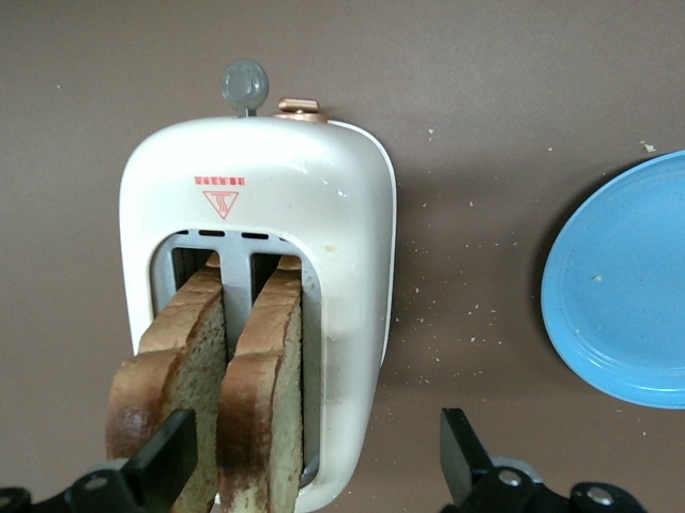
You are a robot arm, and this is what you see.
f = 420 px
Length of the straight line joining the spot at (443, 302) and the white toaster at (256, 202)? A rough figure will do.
approximately 22 centimetres
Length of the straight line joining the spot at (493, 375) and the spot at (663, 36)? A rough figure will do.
approximately 28 centimetres
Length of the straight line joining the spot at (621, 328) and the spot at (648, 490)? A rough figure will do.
approximately 17 centimetres
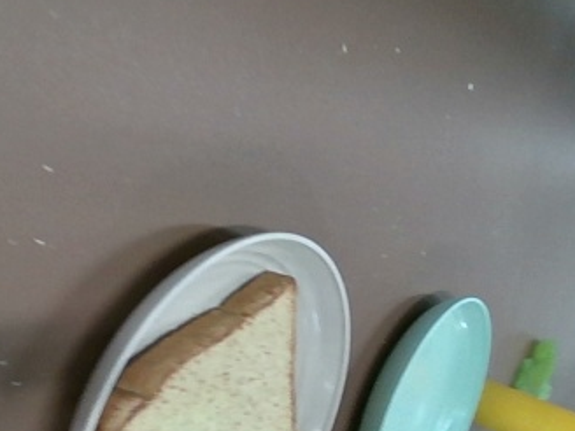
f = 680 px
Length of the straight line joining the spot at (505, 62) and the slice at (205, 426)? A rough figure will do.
approximately 39 centimetres
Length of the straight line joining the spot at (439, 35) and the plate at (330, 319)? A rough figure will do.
approximately 20 centimetres
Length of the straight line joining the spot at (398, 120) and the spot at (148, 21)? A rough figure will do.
approximately 22 centimetres
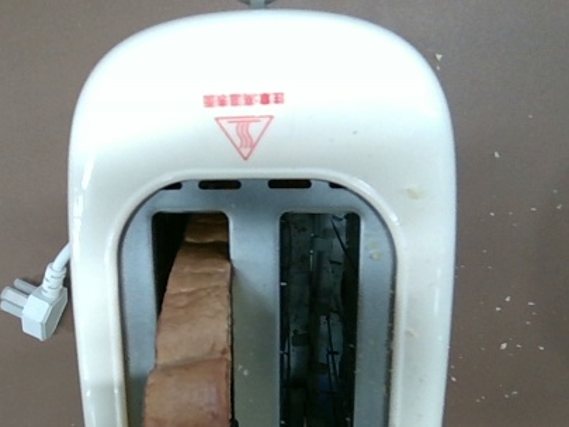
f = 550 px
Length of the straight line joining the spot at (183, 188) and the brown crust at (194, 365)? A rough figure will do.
approximately 6 centimetres
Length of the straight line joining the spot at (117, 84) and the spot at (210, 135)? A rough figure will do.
approximately 3 centimetres
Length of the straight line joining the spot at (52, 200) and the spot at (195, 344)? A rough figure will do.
approximately 23 centimetres
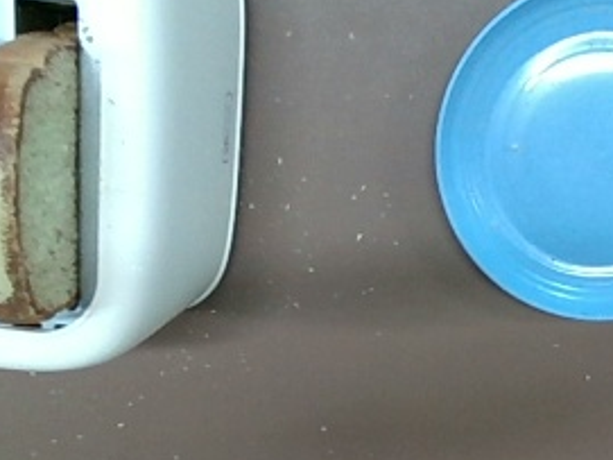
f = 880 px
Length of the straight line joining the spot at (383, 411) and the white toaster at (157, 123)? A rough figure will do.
approximately 25 centimetres
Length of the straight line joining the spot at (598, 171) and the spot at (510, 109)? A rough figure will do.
approximately 6 centimetres
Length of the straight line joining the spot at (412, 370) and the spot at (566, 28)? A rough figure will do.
approximately 23 centimetres
